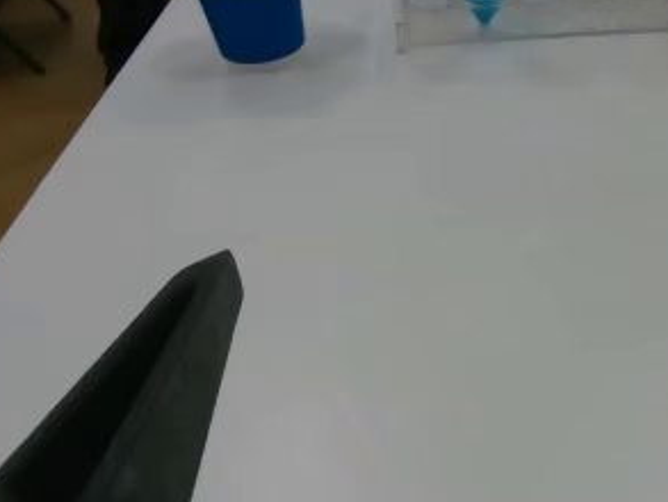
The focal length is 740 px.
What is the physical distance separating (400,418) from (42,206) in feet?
0.837

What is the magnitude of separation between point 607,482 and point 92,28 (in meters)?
2.742

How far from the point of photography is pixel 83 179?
1.488 feet

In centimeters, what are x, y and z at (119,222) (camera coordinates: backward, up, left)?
(-41.2, 1.4, 10.9)

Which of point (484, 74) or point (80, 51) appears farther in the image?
point (80, 51)

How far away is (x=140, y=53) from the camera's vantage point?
1.900 feet

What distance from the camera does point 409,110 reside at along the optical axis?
1.505 feet

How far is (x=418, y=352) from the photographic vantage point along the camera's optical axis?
30.2 centimetres

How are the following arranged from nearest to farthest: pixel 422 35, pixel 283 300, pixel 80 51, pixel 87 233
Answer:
pixel 283 300, pixel 87 233, pixel 422 35, pixel 80 51

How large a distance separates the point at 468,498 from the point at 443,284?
0.112 m

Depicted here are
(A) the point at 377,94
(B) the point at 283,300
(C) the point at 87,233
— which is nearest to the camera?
(B) the point at 283,300

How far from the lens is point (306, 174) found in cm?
42.1

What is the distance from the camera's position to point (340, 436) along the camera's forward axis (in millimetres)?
275

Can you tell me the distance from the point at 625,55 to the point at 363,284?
0.267 m

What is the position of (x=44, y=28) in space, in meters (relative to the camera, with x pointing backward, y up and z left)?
(-2.756, 0.742, 0.950)

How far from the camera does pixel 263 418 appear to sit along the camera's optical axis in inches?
11.42

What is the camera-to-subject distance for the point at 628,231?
1.108 ft

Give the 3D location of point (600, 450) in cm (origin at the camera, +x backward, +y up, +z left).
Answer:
(-24.7, -7.1, -9.5)

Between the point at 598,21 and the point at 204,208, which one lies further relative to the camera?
the point at 598,21

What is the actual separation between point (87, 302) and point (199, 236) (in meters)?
0.062

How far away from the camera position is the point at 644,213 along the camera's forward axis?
1.136ft

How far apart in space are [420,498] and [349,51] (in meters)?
0.365

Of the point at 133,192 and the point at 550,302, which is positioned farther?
the point at 133,192
